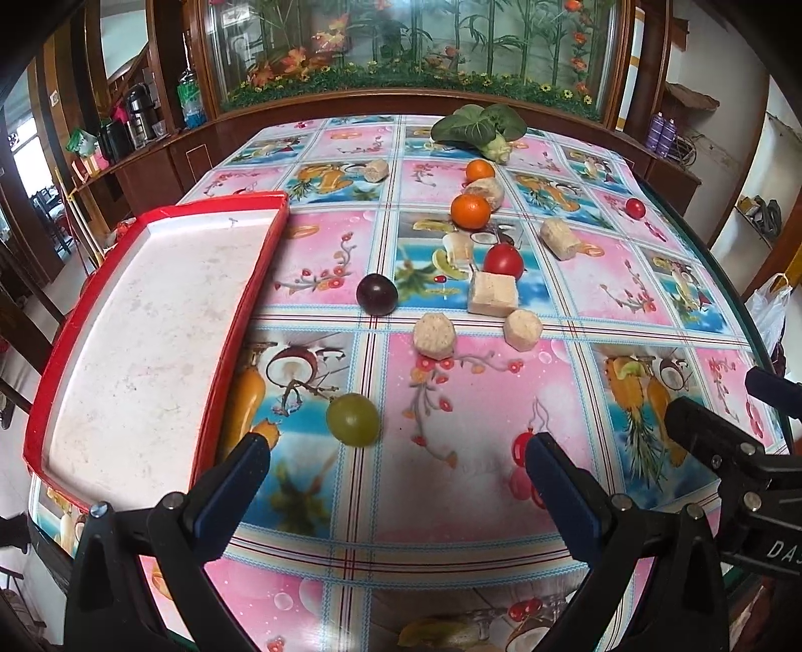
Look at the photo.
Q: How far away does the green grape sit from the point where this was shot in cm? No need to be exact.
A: Approximately 14 centimeters.
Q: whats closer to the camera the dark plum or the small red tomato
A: The dark plum is closest.
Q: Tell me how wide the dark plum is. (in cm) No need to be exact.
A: I'd estimate 3 centimeters.
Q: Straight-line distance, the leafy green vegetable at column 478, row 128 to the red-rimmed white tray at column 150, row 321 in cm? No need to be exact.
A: My estimate is 45 centimeters.
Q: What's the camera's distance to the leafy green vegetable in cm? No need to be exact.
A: Looks like 34 centimeters.
